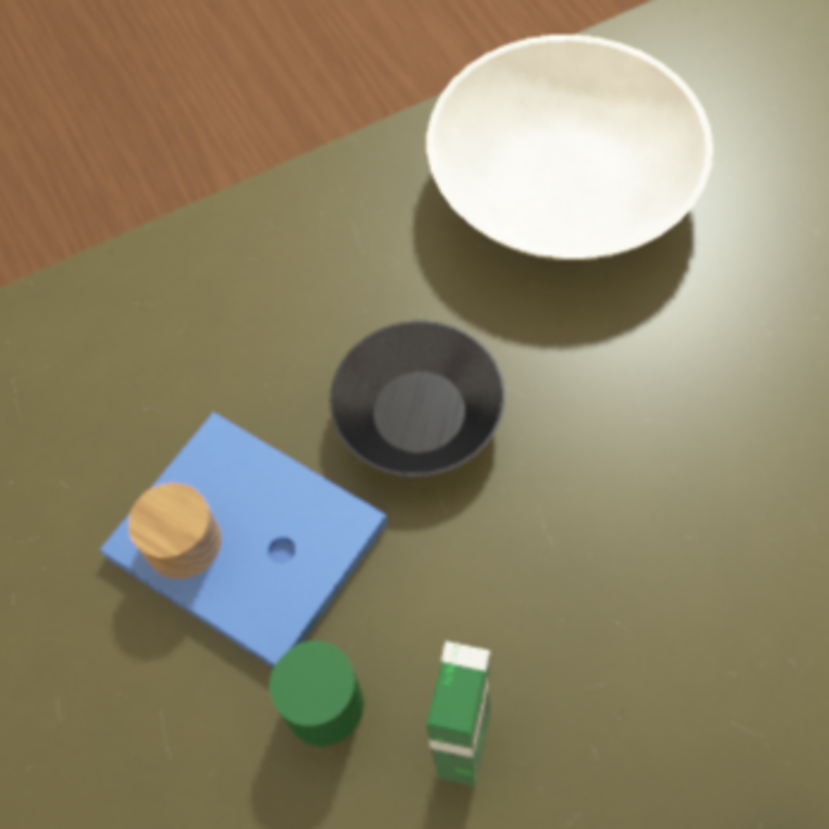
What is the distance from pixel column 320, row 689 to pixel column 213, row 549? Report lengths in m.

0.089

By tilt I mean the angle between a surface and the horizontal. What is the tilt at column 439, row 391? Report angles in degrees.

1

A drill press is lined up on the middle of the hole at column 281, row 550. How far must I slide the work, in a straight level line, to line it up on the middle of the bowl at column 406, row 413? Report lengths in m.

0.094

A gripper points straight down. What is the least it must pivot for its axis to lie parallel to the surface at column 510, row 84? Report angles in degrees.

39

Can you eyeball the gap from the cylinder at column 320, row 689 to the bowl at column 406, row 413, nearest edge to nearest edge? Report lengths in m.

0.086

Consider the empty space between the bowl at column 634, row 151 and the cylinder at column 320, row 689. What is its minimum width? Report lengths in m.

0.211

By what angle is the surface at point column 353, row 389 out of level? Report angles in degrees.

41

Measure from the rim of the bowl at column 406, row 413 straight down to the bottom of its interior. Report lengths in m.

0.016

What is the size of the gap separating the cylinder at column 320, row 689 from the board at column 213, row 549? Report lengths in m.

0.007

